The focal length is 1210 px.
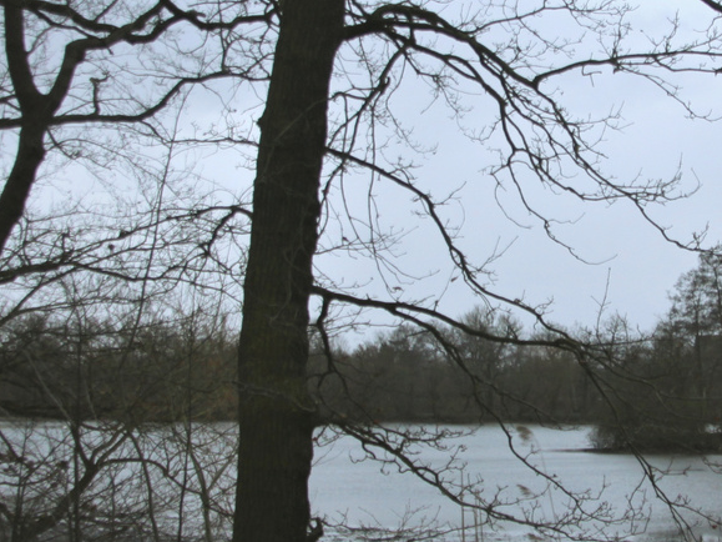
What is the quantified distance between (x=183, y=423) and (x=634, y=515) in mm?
2171

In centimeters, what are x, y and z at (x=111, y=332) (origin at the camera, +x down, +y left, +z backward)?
(34, 133, -713)

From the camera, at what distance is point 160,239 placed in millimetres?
5991

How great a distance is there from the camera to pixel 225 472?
6289 mm

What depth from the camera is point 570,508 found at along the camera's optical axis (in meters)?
5.79

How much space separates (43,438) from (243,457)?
13.5 ft

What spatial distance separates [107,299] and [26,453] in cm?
115

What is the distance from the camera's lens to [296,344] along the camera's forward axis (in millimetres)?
5566

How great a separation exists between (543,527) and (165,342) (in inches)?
89.0

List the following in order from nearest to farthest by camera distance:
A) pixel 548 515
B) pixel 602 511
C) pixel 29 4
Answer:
pixel 602 511
pixel 29 4
pixel 548 515

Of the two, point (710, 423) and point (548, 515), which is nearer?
point (710, 423)

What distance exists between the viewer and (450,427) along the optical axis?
6.67 meters

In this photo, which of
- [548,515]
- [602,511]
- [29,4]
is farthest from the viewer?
[548,515]

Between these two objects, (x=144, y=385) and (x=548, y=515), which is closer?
(x=144, y=385)

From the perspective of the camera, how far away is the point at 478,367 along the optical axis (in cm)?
624

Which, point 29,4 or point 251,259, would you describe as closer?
point 251,259

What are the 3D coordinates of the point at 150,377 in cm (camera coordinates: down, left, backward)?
(53, 101, -641)

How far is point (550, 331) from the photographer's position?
5.88 metres

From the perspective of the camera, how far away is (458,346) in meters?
6.15

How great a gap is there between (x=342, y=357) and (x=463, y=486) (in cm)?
93

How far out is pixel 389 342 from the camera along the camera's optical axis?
6335mm

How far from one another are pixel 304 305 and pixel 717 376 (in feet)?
8.19

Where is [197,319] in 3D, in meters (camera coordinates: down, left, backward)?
(0.25, 0.82, -6.63)
